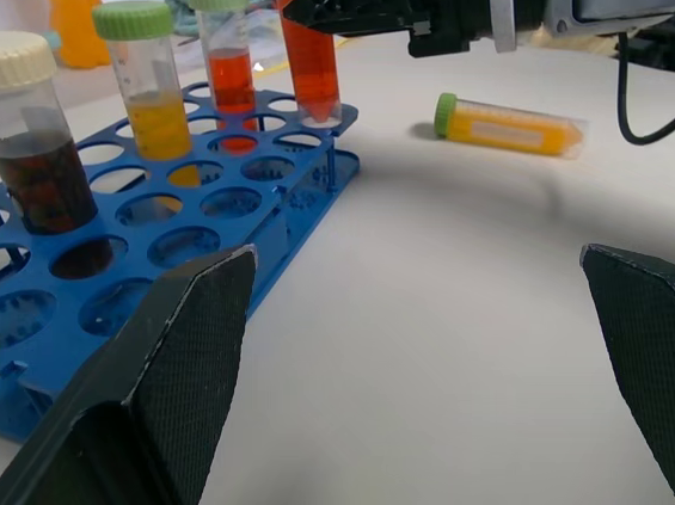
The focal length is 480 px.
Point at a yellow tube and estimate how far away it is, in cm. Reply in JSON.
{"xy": [509, 125], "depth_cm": 37.7}
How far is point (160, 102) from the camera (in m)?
0.243
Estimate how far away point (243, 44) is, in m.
0.301
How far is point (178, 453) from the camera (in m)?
0.065
